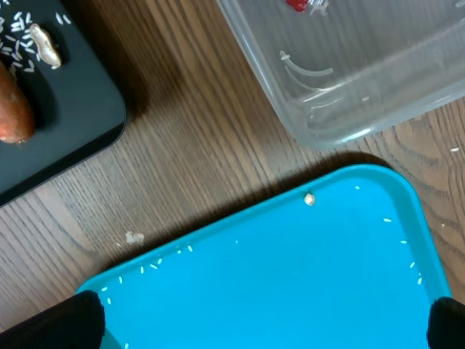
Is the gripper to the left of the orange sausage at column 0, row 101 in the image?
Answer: no
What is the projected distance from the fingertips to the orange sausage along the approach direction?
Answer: 14.8cm
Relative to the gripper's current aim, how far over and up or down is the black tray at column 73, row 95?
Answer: 13.7cm to the left and 2.7cm up
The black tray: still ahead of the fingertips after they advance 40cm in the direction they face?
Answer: no
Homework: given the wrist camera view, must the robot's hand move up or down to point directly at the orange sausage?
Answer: up
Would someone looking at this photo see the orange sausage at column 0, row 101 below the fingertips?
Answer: no
